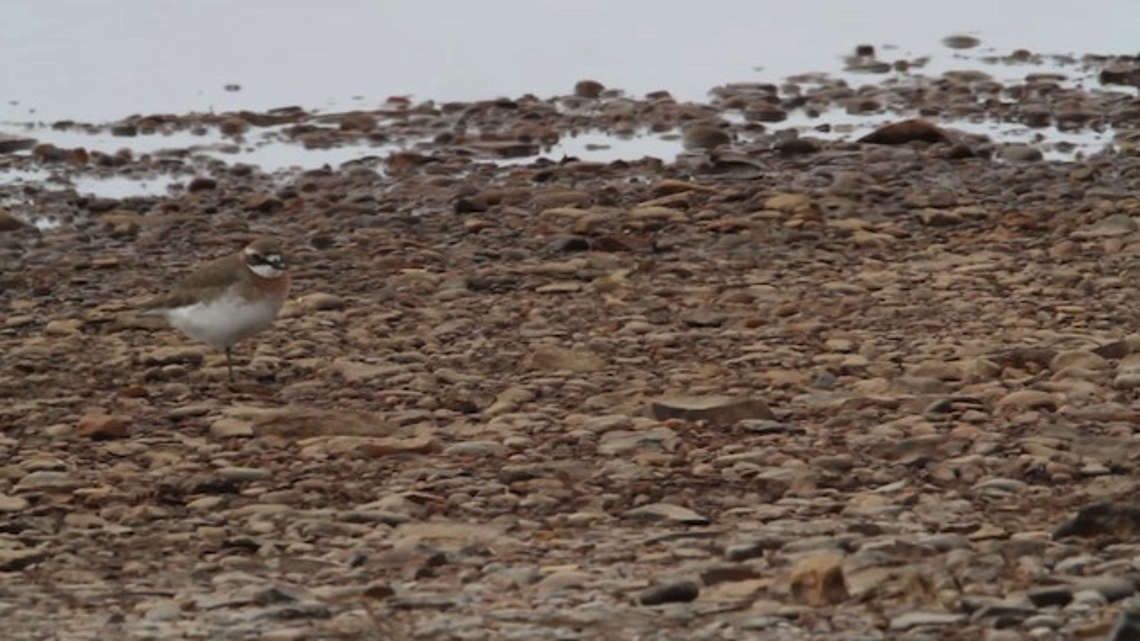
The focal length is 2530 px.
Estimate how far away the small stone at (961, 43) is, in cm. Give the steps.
Edges: (941, 41), (980, 41)
Actual span ≈ 39.2 cm
Apparent span = 980 - 941 = 39 px
Distance from the camera = focal length * actual span / apparent span = 2530 * 39.2 / 39 = 2543.0 cm
